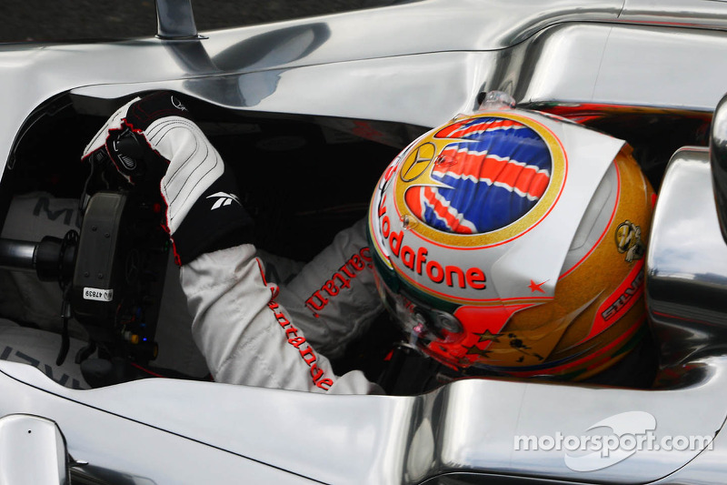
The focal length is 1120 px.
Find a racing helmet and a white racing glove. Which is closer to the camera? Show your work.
Racing helmet: at (515, 244), depth ≈ 103.6 cm
White racing glove: at (182, 168), depth ≈ 125.3 cm
Comparison: 103.6 < 125.3
Answer: racing helmet
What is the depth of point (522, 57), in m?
1.27
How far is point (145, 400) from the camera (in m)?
1.08
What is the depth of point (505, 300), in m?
1.05
